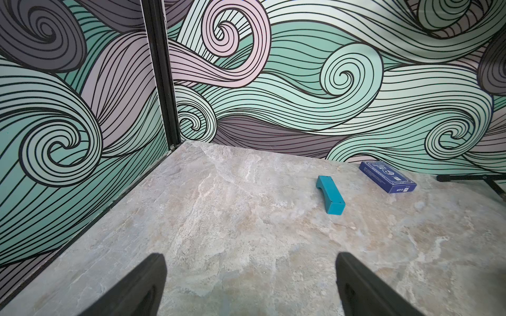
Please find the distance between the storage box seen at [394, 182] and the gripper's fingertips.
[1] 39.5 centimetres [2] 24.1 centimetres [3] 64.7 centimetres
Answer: 1
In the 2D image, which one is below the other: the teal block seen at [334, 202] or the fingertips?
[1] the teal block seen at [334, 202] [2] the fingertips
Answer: 2
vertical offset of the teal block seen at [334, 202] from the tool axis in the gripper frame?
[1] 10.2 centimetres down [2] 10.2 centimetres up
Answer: 1
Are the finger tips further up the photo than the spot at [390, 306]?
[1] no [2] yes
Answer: 2
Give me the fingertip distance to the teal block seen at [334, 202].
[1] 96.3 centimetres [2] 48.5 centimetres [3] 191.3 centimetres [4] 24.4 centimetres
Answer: 4
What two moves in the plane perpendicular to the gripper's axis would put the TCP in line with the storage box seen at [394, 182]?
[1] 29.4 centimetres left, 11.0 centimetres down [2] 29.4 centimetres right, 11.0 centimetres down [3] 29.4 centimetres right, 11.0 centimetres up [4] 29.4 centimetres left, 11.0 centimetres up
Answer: 2
